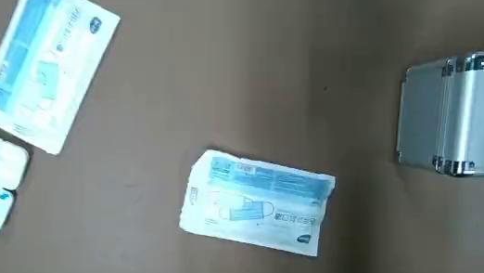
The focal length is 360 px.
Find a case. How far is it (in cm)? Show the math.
Pixel: (451, 96)
Endpoints: (448, 58), (448, 175)
Apparent span = 175 - 58 = 117 px
Physical span ≈ 15.6 cm
Depth = focal length * physical span / apparent span = 360 * 15.6 / 117 = 48.0 cm
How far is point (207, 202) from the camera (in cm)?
60.5
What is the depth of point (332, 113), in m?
0.598
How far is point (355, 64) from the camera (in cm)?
58.6
